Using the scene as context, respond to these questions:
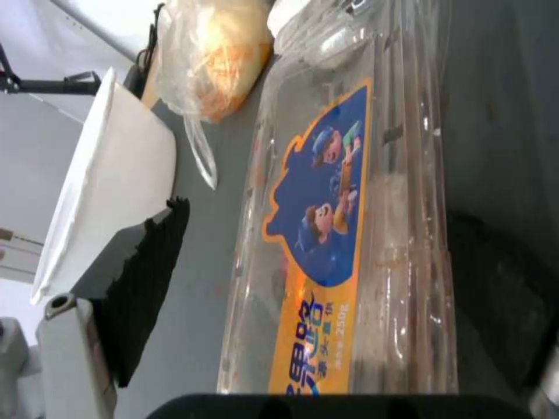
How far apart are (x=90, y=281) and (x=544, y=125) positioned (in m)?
0.152

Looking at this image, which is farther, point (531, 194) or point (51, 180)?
point (51, 180)

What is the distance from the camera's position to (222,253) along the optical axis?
226 mm

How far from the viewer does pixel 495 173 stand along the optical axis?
10.8 cm

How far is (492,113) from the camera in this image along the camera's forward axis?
0.373 ft

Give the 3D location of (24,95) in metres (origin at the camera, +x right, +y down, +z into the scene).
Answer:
(-0.912, -0.310, 0.993)

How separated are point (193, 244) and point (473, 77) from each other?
22.8cm

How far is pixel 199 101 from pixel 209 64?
0.096 ft

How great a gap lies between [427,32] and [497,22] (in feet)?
0.092

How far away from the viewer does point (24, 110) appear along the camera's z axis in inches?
38.41

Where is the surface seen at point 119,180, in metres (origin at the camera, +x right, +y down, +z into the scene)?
(-0.166, -0.023, 0.287)

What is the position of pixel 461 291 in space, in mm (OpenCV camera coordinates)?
(63, 21, 98)

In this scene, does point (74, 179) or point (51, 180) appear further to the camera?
point (51, 180)

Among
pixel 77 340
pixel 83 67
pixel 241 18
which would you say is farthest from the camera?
pixel 83 67

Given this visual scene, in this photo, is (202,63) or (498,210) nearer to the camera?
(498,210)

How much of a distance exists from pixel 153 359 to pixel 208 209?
4.60 inches

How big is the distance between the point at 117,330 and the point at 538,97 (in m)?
0.152

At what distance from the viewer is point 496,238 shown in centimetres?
8.9

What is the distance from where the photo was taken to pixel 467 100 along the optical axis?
0.399 feet

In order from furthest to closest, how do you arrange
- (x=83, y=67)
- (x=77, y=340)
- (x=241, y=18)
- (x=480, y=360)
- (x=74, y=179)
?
(x=83, y=67), (x=74, y=179), (x=241, y=18), (x=480, y=360), (x=77, y=340)

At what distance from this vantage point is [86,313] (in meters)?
0.067

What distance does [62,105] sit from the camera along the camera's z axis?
104.7cm

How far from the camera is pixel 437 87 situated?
0.132 m
